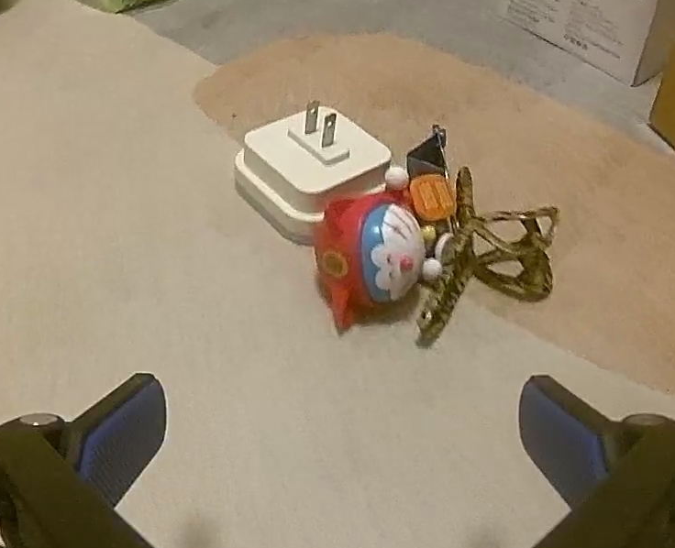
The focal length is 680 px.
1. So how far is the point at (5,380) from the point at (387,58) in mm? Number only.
318
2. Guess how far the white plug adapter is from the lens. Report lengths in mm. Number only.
303
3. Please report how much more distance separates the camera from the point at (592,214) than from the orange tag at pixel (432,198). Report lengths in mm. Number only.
53
